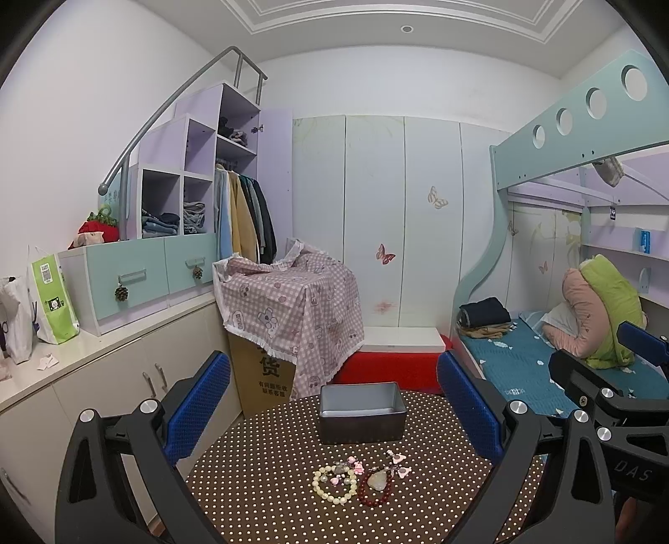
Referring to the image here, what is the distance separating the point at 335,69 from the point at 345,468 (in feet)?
7.264

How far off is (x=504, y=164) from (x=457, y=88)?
711 millimetres

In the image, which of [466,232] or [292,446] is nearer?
[292,446]

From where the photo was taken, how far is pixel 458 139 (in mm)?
1438

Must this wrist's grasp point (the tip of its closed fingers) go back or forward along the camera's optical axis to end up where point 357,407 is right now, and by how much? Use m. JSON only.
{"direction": "forward", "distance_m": 0.268}

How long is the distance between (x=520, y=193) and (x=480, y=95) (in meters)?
0.803

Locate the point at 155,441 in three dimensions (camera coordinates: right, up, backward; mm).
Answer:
(-51, -45, -49)

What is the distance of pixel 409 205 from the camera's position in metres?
1.595

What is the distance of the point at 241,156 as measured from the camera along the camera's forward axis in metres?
1.556

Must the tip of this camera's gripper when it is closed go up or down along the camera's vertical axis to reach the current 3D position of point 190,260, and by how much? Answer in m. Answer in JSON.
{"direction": "up", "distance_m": 0.129}

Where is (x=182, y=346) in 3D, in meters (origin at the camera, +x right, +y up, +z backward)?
(-0.601, -0.257, -0.868)

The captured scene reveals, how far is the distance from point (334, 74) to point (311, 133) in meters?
0.552

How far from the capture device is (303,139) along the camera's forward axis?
5.329 ft

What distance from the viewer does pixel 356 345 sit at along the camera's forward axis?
4.853 ft

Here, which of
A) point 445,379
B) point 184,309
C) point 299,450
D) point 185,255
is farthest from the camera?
point 185,255

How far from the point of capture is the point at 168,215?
3.087ft

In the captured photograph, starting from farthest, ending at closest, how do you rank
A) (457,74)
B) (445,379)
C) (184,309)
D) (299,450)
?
(457,74) → (184,309) → (299,450) → (445,379)

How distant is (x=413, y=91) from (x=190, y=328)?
1.997 metres

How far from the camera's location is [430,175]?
1.530 meters

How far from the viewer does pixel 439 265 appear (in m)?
1.632

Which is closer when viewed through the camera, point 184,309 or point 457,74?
point 184,309

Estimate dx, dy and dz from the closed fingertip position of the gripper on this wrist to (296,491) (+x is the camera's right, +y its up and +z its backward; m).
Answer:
(-0.055, -0.264, -0.145)

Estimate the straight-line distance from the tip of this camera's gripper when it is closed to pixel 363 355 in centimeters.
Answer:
140.6

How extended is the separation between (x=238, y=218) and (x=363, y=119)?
3.536 ft

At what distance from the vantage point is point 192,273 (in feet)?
3.479

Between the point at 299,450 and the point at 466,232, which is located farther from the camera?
the point at 466,232

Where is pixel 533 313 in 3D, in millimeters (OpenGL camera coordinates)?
(1443, -237, -1476)
